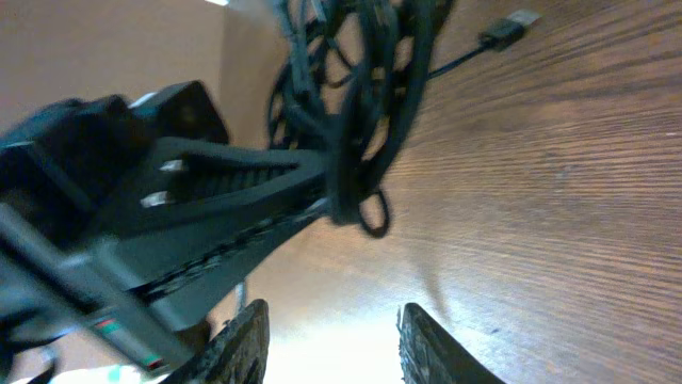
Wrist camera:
From where the picture was taken, pixel (464, 313) is about 19.8 centimeters away.
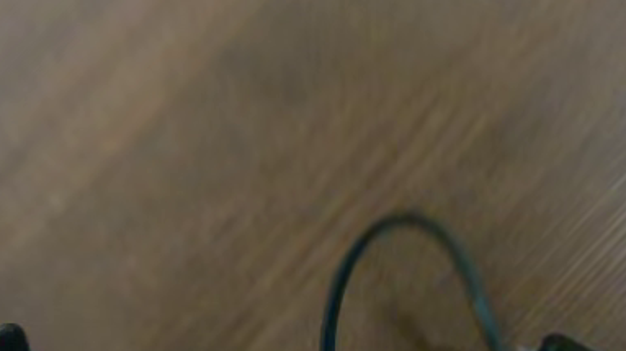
From where the picture was taken, pixel (597, 64) is about 19.2 centimeters away.
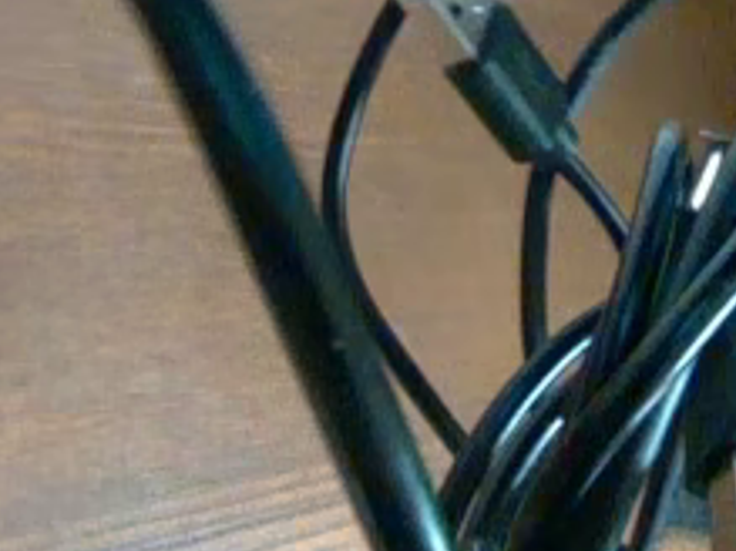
From where the picture was taken, pixel (509, 304) is about 59.9 centimeters away.
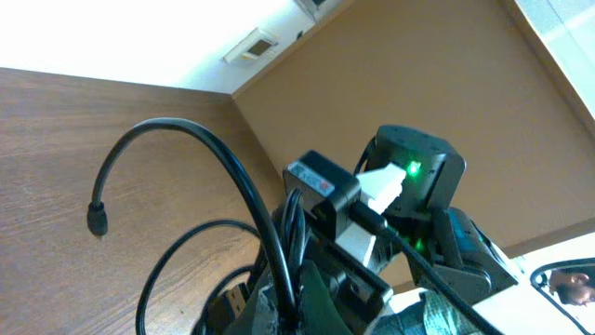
From where the picture was taken, pixel (188, 19) is about 57.3 centimeters away.
